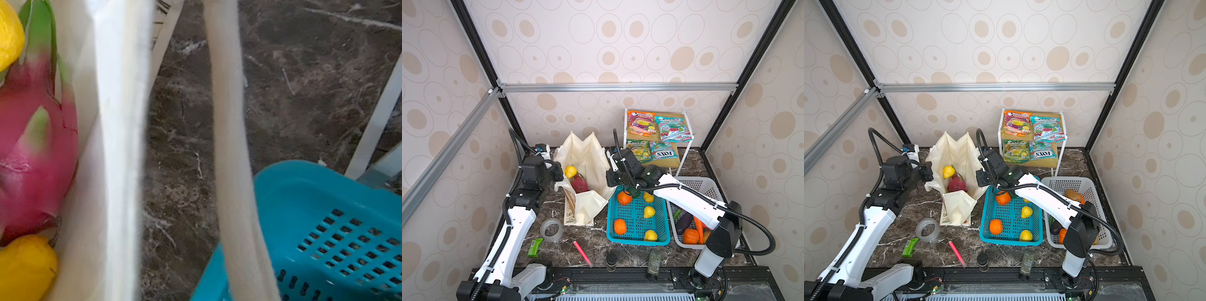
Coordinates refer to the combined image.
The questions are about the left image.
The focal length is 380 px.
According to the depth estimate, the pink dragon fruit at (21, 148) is 196 mm from the camera.
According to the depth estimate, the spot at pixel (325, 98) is 381 mm from the camera.
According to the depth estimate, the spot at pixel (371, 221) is 250 mm from the camera.
